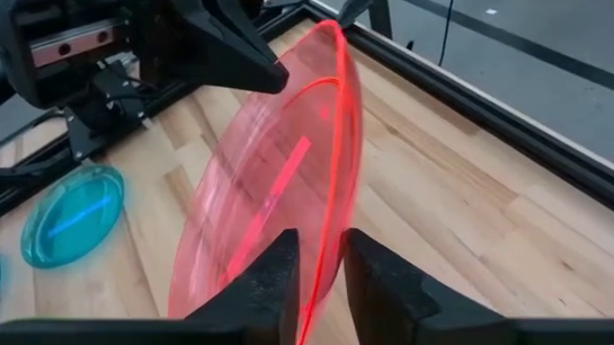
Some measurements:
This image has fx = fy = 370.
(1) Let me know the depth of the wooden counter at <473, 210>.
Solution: About 13.7 inches.
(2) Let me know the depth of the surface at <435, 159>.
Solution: About 15.4 inches.
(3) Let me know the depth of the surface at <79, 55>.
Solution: About 6.8 inches.
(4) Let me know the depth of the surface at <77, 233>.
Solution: About 17.9 inches.
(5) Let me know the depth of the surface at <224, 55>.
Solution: About 7.6 inches.
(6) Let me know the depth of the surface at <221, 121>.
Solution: About 20.4 inches.
